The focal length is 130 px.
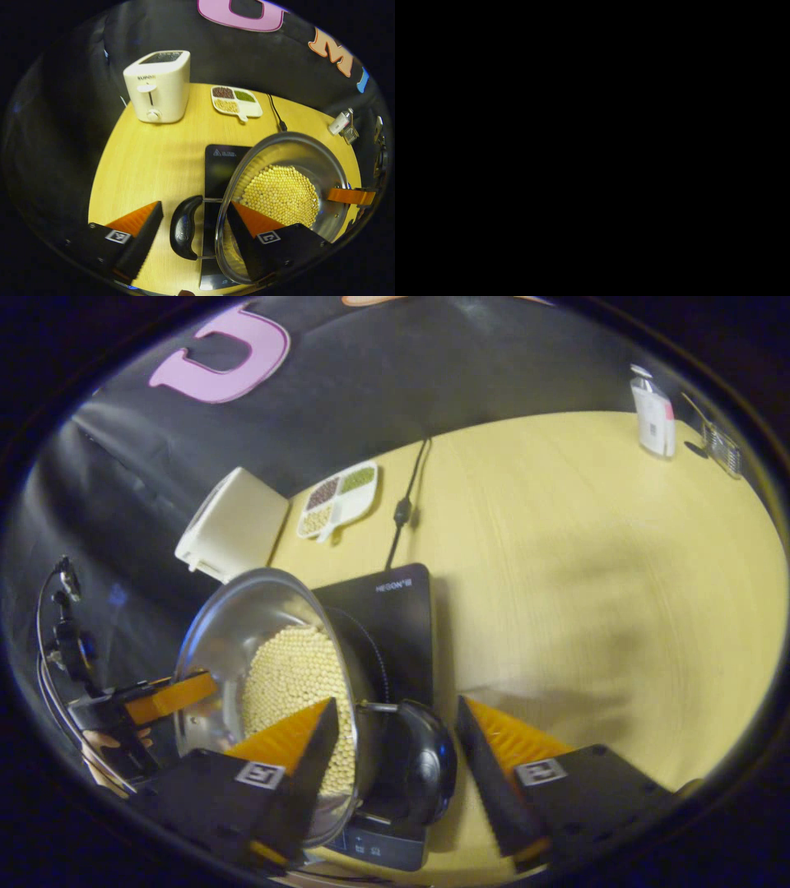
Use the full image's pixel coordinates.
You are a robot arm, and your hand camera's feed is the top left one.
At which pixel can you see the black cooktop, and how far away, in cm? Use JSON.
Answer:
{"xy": [222, 168], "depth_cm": 21.8}

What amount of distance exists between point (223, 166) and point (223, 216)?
114 mm

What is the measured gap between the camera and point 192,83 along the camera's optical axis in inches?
17.34

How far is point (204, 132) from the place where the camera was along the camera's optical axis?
1.019 ft

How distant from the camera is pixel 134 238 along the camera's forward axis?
6.6 cm

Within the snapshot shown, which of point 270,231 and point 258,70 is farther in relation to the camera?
point 258,70

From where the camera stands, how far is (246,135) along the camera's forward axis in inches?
12.40

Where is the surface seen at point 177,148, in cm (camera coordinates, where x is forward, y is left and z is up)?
(28.2, 4.2, -0.1)

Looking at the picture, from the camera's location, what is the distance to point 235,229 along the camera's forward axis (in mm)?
102

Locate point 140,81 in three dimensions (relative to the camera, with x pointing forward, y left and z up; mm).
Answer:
(214, 113, 153)

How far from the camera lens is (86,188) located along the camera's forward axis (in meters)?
0.414

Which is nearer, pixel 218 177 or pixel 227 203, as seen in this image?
pixel 227 203

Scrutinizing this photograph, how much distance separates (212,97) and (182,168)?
266 mm

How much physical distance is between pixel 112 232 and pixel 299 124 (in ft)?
1.855

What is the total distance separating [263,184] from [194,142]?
17.5 centimetres

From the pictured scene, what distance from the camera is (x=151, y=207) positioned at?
4.97 inches

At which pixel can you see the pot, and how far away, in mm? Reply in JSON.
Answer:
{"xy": [286, 193], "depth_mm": 171}

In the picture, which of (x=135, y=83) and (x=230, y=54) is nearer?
(x=135, y=83)

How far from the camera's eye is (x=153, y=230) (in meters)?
0.099
